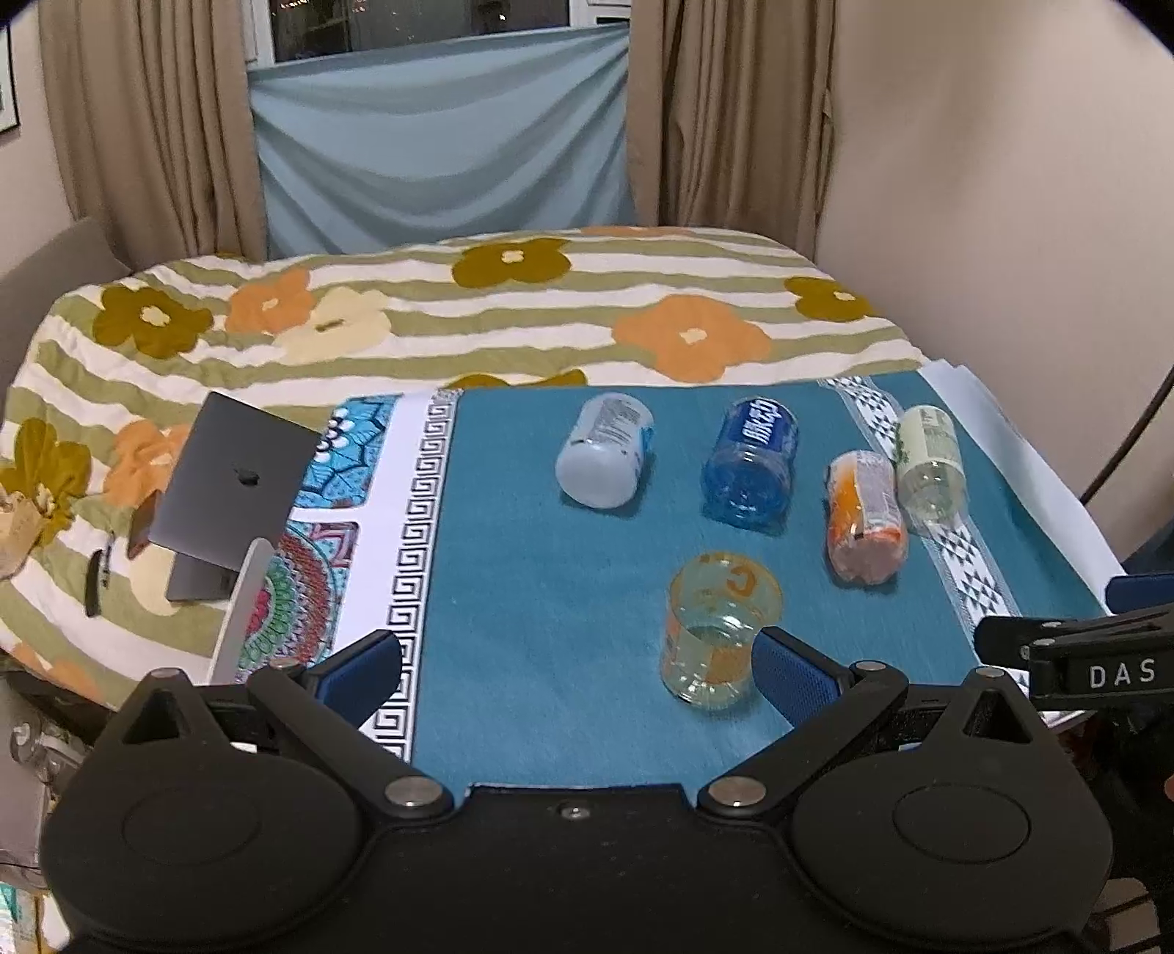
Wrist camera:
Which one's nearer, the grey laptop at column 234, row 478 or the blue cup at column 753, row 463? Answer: blue cup
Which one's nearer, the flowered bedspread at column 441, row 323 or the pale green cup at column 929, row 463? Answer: pale green cup
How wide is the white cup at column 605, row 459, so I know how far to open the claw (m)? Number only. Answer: 0.059
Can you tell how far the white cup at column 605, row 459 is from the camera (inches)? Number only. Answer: 14.7
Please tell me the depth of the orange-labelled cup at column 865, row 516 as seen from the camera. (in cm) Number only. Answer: 32.9
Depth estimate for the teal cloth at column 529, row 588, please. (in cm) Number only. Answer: 36.5
